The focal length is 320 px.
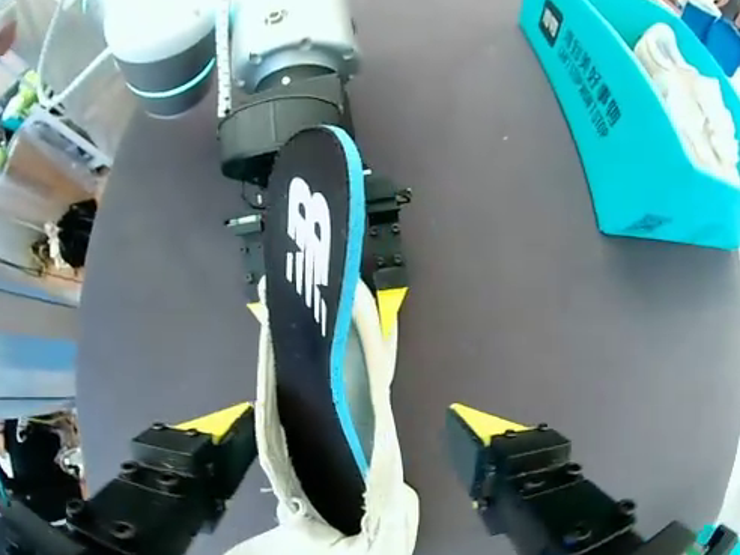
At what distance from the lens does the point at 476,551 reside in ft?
0.645

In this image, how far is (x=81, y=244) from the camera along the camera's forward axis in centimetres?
117.2

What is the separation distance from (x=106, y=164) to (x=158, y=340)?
6.316 feet

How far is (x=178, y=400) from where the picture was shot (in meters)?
0.262

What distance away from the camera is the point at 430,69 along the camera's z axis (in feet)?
1.041

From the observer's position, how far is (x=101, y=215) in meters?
0.337

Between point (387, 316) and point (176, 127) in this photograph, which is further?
point (176, 127)

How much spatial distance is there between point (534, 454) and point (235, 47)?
0.884 feet

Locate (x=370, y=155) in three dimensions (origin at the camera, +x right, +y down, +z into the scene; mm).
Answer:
(2, -120, 296)

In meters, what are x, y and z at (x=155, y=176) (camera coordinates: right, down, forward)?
(-0.280, -0.138, 0.334)

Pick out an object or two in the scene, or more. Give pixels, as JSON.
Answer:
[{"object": "insole", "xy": [309, 315]}]

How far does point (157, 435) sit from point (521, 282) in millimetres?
269

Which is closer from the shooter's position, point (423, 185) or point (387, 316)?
point (387, 316)

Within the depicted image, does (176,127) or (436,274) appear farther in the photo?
(176,127)

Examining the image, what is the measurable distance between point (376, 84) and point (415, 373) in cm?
31.1

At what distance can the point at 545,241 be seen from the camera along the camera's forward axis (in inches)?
10.11

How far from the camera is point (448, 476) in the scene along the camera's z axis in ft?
0.724

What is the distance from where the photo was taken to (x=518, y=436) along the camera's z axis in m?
0.077
